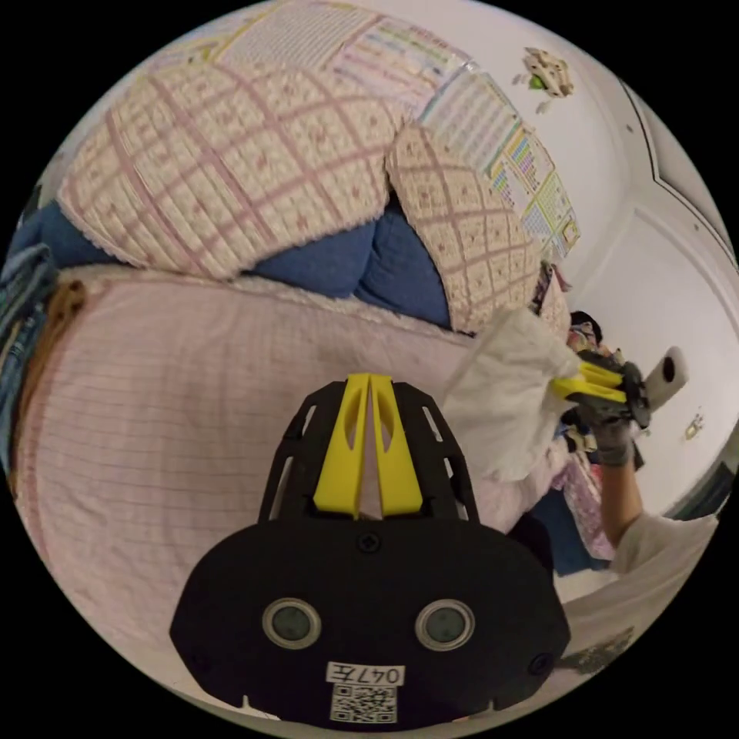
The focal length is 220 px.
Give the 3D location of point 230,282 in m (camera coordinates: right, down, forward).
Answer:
(-0.304, -0.196, 0.382)

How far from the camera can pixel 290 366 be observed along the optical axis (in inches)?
12.81

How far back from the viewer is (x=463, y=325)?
2.507 ft

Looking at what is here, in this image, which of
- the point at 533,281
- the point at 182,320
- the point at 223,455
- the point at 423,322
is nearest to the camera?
the point at 223,455

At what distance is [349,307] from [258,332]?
28.8 centimetres

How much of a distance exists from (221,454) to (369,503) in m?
0.188

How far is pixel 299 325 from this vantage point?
39.9 cm

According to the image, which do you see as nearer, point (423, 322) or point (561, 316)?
point (423, 322)

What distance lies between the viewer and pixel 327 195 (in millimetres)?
374

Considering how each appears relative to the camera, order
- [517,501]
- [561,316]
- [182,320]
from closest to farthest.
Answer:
[182,320] < [517,501] < [561,316]

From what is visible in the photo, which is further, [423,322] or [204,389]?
[423,322]

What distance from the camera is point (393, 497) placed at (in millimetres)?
63

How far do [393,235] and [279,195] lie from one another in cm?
32.8

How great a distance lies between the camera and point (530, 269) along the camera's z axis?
82.4 centimetres

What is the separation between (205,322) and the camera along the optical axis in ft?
0.948

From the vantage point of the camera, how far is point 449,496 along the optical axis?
0.061m

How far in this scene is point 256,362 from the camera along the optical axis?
0.296 m

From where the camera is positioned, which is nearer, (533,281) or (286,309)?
(286,309)

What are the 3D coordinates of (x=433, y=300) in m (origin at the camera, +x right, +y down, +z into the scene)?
(0.197, -0.236, 0.653)

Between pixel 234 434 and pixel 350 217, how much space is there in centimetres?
50.0

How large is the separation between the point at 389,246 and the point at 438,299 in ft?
0.751

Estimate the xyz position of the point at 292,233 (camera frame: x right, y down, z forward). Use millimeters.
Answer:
(-165, -295, 379)

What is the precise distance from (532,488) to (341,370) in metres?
0.554
